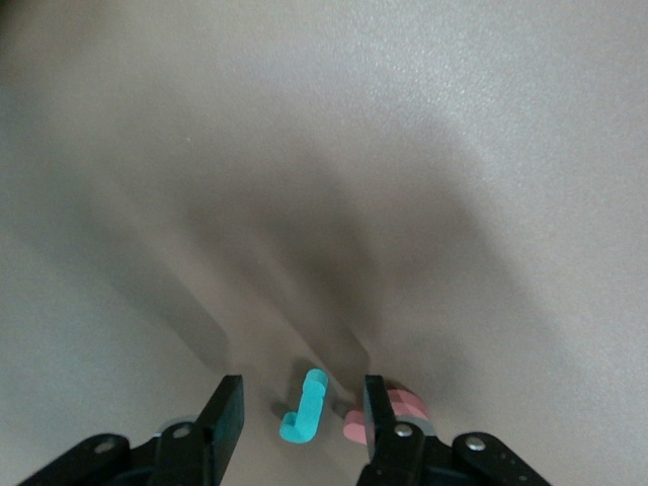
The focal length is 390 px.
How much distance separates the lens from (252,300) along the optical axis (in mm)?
158

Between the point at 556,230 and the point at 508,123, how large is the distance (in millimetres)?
41

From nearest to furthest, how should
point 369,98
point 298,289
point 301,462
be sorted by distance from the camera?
point 369,98
point 298,289
point 301,462

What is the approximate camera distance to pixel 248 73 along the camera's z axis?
135 mm

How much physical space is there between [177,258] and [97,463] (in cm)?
7.7

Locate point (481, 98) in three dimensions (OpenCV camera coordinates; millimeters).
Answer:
(51, -49, 128)

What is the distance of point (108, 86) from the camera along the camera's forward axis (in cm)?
14.3

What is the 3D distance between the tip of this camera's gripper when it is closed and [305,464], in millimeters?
37

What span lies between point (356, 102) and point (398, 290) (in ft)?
0.227

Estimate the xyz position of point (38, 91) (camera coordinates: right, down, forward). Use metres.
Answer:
(-0.108, -0.059, 0.146)

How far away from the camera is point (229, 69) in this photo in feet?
0.445

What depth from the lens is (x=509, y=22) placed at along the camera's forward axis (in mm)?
121

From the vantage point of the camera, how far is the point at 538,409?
154mm

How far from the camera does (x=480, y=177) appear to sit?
134 mm

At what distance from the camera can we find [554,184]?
13.2 centimetres

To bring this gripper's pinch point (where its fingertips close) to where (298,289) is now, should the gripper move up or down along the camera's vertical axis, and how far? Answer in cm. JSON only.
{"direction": "up", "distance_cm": 4.6}

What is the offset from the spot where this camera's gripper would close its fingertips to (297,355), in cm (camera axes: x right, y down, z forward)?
(-0.2, -1.8, -0.3)

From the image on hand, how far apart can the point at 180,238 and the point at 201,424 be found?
7.0cm

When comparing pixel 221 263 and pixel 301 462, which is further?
pixel 301 462

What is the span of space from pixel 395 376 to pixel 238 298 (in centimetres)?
7.1

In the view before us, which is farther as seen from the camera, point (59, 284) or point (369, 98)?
point (59, 284)

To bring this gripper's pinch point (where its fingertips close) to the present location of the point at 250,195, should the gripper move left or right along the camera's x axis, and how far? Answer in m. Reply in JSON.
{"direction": "left", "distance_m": 0.018}

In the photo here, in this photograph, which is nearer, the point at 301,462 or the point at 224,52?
the point at 224,52

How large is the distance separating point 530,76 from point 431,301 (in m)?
0.083

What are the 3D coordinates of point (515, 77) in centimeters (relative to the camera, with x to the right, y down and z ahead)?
(6.1, -5.5, 12.5)

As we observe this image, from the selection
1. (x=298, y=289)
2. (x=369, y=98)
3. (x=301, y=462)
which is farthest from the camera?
(x=301, y=462)

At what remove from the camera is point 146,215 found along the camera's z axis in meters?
0.154
